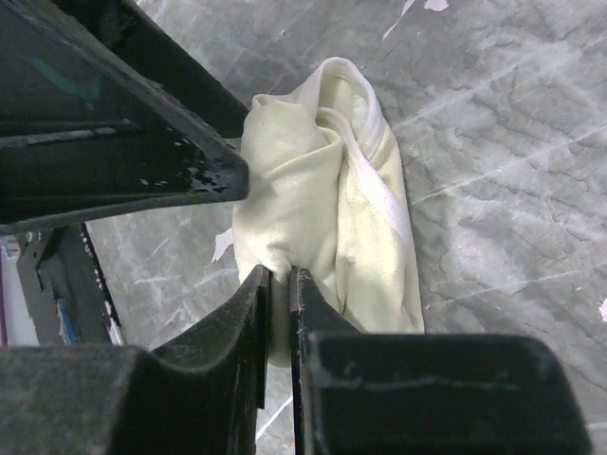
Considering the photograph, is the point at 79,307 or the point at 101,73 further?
the point at 79,307

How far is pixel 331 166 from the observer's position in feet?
0.479

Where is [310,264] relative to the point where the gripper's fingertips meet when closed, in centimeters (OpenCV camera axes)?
(0.9, -0.5, -0.6)

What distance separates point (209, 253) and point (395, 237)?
11.6 cm

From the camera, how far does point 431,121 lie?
0.468 feet

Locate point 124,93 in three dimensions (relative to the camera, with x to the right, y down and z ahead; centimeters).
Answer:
(-4.7, -3.5, 10.7)

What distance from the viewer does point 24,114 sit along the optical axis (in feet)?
0.344

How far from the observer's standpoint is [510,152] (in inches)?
4.96

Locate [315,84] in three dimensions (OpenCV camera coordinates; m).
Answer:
(0.005, -0.056, 0.162)

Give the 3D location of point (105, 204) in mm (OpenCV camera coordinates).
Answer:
(-57, -7, 118)

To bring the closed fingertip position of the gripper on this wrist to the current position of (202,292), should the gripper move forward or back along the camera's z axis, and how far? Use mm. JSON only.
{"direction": "forward", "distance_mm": 71}

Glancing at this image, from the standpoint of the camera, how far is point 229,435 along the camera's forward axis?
6.2 centimetres

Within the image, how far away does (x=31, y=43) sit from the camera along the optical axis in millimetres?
97

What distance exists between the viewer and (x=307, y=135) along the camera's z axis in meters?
0.146

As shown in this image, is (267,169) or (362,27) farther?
(362,27)

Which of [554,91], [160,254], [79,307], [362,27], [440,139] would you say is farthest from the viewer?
[79,307]

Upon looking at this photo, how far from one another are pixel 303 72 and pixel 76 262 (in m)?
0.246

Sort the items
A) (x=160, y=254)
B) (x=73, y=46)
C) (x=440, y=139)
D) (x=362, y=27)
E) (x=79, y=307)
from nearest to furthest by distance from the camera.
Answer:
(x=73, y=46) < (x=440, y=139) < (x=362, y=27) < (x=160, y=254) < (x=79, y=307)

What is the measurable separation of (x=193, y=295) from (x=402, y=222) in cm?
13.4

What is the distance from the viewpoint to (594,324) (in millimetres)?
111

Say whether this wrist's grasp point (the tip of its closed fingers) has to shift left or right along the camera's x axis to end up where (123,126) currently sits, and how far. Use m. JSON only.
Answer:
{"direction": "left", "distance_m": 0.042}

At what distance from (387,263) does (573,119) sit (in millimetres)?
67

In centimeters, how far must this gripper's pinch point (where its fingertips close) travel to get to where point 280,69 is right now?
9.9

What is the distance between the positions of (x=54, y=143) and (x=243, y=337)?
0.075 m

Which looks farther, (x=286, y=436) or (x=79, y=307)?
(x=79, y=307)

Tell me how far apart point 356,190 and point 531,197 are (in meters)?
0.054

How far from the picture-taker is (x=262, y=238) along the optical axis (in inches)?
5.60
